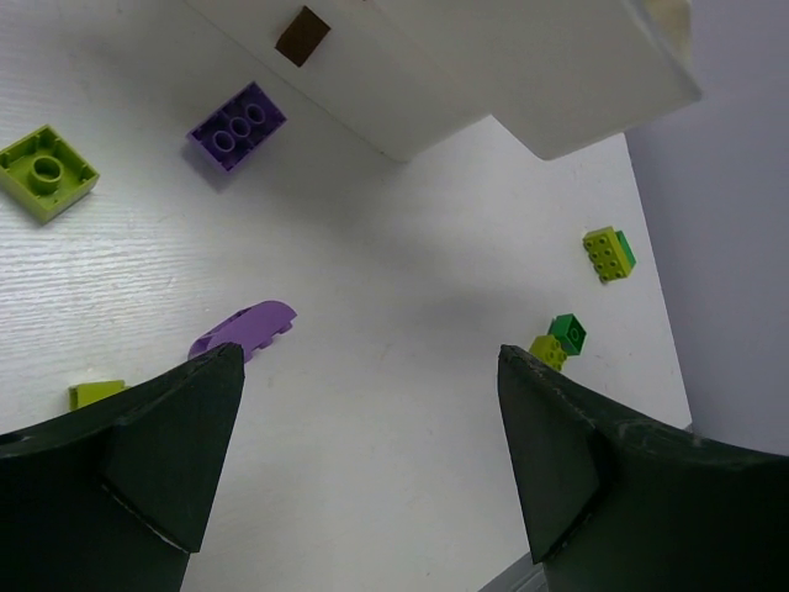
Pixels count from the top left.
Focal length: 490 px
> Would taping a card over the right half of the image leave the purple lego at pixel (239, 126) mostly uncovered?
yes
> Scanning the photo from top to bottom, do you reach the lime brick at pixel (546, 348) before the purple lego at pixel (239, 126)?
no
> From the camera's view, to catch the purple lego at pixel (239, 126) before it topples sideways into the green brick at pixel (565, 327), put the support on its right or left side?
right
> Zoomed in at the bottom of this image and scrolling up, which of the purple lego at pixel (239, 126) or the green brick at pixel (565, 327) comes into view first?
the green brick
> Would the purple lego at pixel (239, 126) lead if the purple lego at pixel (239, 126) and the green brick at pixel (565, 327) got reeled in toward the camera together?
yes
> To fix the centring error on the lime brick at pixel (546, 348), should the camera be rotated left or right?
right
